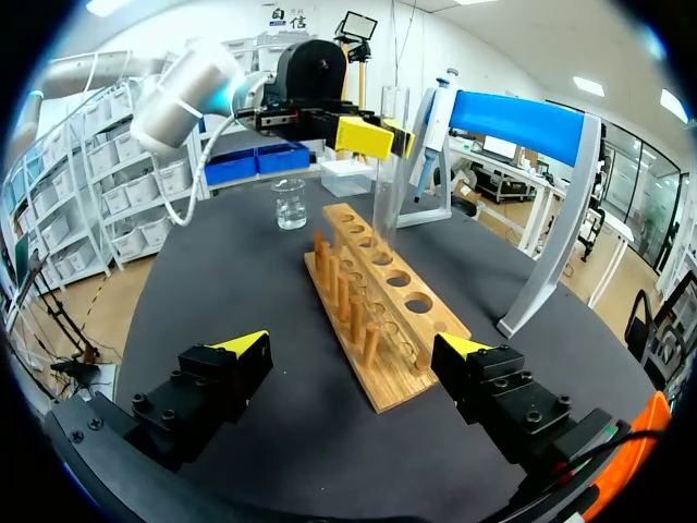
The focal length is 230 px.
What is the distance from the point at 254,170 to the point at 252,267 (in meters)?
1.51

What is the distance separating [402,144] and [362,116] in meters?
0.08

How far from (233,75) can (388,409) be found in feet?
1.39

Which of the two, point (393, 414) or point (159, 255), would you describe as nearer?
point (393, 414)

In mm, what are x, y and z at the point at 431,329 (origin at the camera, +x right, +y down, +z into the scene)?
(53, 51, 143)

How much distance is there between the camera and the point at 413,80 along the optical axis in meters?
2.10

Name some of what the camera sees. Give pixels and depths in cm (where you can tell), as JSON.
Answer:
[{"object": "pipette", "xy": [438, 121], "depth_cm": 27.7}, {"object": "glass beaker", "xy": [288, 205]}]

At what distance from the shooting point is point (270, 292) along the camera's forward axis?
0.29 meters

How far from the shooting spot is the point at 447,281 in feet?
1.01

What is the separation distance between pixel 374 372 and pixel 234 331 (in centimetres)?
16.5

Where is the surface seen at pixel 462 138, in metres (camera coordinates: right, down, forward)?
(1.064, -1.124, 1.852)

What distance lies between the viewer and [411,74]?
2.05m

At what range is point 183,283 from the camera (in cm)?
29.4

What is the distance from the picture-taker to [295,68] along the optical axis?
155 mm

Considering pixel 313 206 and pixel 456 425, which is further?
pixel 313 206

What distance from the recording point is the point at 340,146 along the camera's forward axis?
0.501 ft

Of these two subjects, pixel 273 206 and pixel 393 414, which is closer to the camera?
pixel 393 414

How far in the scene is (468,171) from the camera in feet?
8.72
